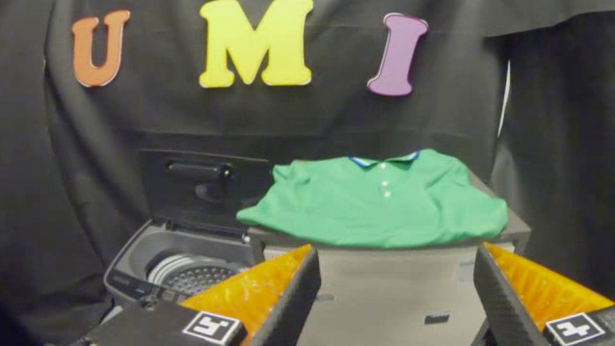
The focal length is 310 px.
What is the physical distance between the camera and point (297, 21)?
871mm

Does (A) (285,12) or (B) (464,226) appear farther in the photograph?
(A) (285,12)

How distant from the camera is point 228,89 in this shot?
0.981 metres

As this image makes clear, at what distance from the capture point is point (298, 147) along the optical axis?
1.041 metres

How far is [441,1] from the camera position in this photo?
30.99 inches

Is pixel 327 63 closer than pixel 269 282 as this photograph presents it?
No

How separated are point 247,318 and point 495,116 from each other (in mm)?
990

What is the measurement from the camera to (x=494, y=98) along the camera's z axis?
31.95 inches

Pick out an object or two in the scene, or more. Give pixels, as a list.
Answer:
- green polo shirt [384, 201]
- washing machine [183, 264]
- grey box-like stand [387, 328]

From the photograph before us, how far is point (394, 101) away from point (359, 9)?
36.8cm

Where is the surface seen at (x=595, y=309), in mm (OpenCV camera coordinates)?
(84, 59, 58)

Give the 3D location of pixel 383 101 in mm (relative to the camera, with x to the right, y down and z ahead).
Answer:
(239, -263, 953)

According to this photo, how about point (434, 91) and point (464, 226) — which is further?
point (434, 91)

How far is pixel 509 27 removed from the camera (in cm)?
60.8

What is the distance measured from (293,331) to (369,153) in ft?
3.143

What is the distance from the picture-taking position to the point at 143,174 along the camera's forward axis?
0.769 m

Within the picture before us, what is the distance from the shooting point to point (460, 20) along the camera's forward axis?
0.779 m

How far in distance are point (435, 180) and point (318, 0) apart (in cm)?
77.7
